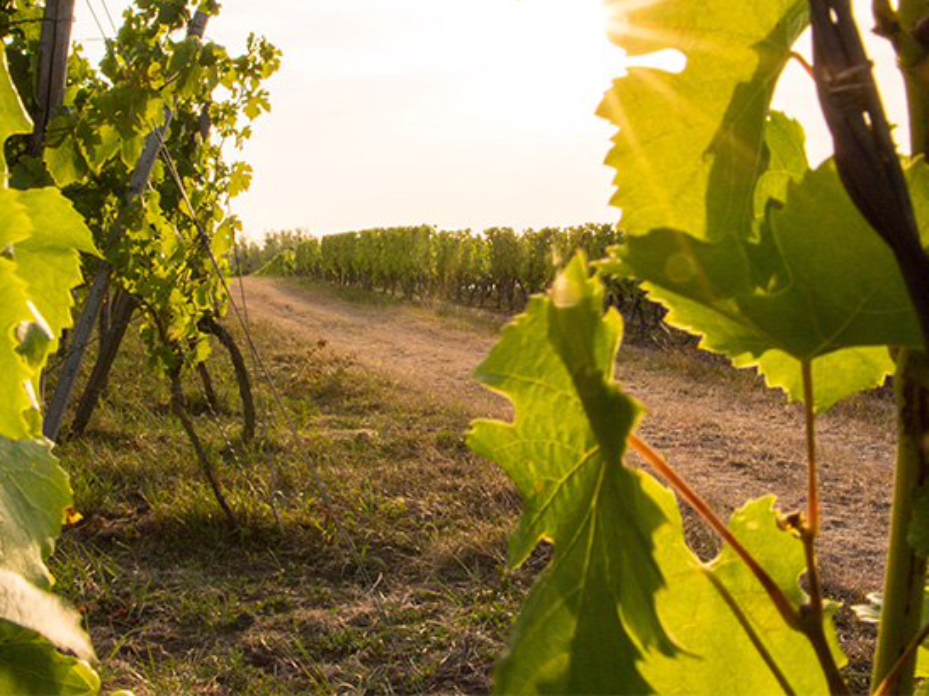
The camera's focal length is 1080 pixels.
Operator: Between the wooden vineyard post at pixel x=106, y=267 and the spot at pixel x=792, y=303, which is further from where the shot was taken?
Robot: The wooden vineyard post at pixel x=106, y=267.
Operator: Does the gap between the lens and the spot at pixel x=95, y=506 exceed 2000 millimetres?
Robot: Yes.
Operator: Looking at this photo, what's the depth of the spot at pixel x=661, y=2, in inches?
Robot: 44.5 inches.
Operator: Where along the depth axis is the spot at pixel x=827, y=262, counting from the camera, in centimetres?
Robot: 107.5 centimetres.
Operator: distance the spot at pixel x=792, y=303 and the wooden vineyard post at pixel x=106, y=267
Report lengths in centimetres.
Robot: 376.2 centimetres.
